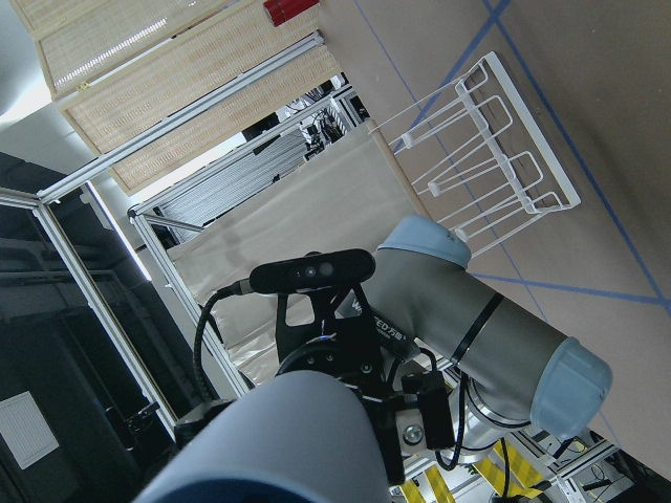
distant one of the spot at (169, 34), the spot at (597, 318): the spot at (169, 34)
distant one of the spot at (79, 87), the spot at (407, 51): the spot at (79, 87)
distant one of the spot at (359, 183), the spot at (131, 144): the spot at (359, 183)
